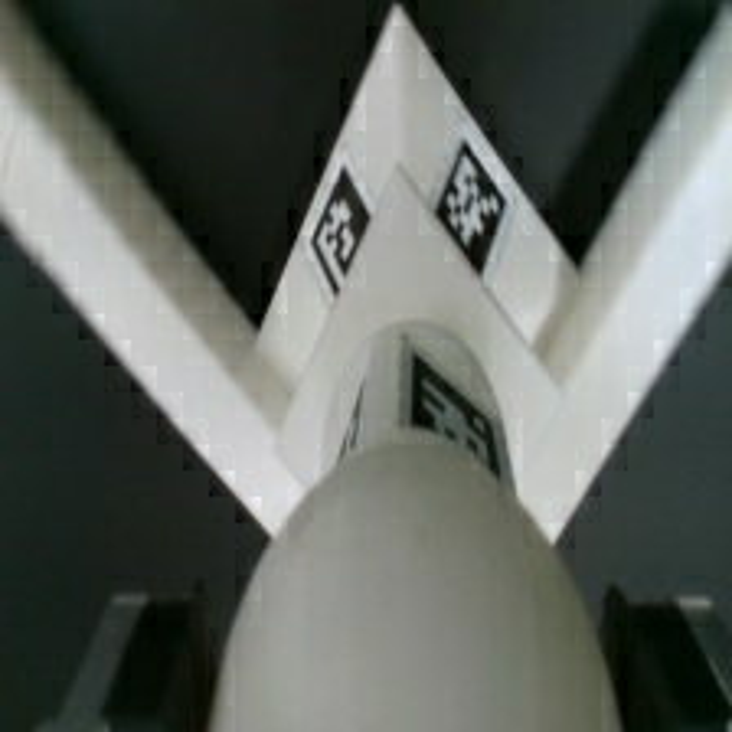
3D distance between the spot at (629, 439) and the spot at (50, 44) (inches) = 9.1
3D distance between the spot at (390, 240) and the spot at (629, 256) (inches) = 3.3
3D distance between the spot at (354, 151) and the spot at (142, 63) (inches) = 3.1
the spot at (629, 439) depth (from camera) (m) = 0.202
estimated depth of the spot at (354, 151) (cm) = 17.5
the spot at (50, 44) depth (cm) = 18.6
